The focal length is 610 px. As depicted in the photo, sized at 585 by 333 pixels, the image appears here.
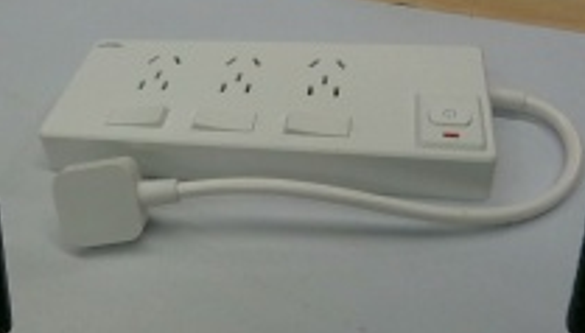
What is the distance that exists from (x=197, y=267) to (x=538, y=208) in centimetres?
14.6

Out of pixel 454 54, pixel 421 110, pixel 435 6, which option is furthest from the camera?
pixel 435 6

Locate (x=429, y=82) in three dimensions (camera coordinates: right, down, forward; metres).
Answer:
(0.065, -0.040, 0.301)

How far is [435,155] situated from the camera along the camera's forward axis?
0.266 m

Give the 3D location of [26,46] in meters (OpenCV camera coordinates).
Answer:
(-0.179, -0.081, 0.395)

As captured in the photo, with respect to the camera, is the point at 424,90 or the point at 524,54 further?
the point at 524,54

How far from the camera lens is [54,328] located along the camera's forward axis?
0.772ft

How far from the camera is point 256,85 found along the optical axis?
30.8 cm

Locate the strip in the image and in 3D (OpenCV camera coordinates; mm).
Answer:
[270, 116], at (-11, -24, 289)

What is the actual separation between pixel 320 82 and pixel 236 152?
60 millimetres

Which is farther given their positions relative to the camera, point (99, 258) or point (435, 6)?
point (435, 6)

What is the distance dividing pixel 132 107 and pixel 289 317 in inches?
5.22

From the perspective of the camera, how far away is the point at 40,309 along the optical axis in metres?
0.243

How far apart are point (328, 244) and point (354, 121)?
5.9 cm

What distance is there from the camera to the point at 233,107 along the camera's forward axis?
0.295 metres

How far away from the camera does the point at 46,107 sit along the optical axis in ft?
1.127

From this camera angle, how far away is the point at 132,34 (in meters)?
0.399

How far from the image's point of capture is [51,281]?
0.253 metres
